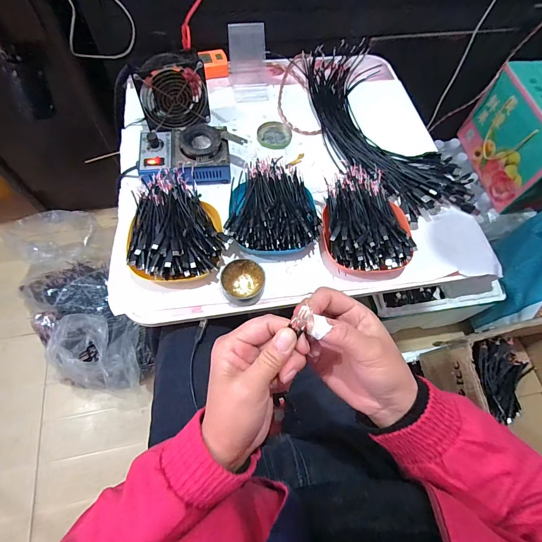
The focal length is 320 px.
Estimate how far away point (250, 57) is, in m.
0.608
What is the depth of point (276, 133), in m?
0.621
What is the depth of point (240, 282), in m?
0.462
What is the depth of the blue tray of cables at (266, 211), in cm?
51.9
